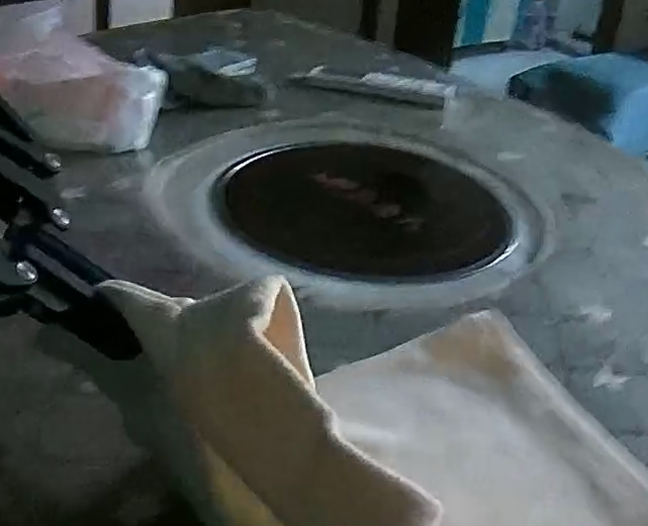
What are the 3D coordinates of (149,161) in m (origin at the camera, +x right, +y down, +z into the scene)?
(-0.143, -0.087, 0.604)

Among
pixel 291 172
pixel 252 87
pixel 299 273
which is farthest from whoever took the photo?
pixel 252 87

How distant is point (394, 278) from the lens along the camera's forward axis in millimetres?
486

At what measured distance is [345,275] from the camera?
48.2 cm

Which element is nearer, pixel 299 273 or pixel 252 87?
pixel 299 273

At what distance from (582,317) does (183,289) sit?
24.9 cm

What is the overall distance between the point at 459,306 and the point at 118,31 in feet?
2.311

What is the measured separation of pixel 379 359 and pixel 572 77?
119.3cm

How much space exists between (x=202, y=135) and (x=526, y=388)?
0.390 m

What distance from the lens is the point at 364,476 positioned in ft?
0.431

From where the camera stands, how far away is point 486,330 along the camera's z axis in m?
0.419

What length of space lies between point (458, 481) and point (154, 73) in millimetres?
446

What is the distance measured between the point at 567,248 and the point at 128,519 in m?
0.373

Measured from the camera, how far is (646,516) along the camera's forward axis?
1.010ft

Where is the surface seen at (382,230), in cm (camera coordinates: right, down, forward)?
(4.2, -2.4, 53.8)

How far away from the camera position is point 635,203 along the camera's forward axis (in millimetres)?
619

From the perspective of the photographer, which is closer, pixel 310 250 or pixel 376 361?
pixel 376 361

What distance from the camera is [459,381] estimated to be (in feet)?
1.245

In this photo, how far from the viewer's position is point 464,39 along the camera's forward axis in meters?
3.208

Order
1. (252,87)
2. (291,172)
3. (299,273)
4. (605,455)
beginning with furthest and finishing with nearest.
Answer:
1. (252,87)
2. (291,172)
3. (299,273)
4. (605,455)

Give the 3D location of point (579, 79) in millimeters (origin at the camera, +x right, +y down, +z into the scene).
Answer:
(494, -379, 1397)

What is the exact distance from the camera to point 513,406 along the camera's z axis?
0.369 metres
